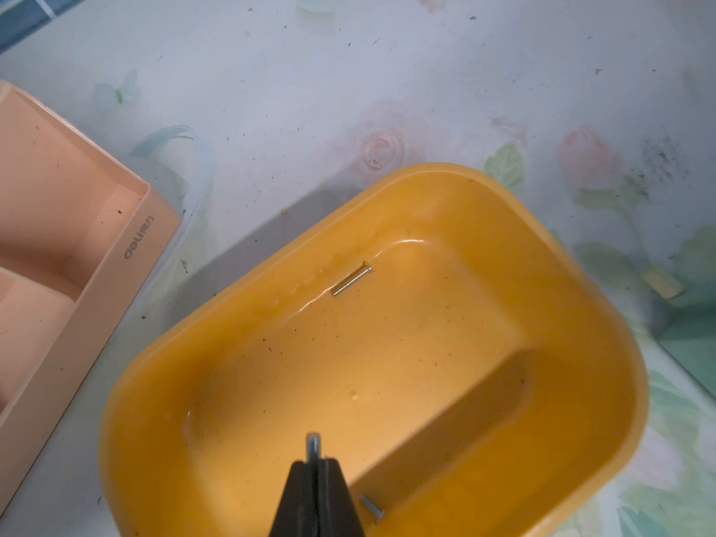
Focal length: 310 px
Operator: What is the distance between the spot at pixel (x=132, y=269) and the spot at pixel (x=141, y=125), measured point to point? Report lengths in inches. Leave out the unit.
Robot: 5.2
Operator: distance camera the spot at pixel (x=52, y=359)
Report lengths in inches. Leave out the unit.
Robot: 6.4
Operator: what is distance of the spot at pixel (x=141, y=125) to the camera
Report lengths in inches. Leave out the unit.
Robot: 9.9
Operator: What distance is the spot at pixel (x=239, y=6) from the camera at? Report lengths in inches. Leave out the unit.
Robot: 11.5
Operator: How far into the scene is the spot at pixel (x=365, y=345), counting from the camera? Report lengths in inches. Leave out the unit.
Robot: 8.4
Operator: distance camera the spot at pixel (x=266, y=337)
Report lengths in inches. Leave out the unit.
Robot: 8.3
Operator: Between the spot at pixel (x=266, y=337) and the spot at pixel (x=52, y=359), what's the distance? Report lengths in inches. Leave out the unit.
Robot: 5.1
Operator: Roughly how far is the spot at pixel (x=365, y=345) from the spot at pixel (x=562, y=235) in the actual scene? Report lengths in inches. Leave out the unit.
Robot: 6.3
